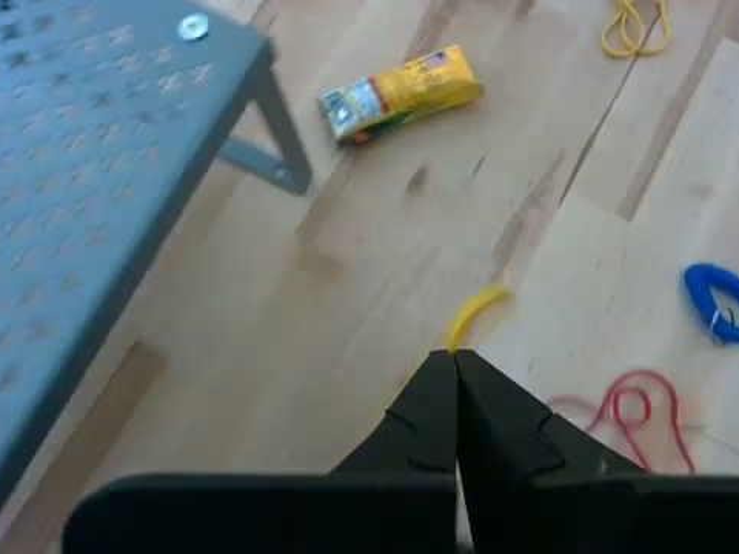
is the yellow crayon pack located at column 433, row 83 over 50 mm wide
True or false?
false
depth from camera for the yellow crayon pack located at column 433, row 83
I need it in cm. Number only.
29.4
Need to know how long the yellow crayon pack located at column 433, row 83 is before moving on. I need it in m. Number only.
0.090
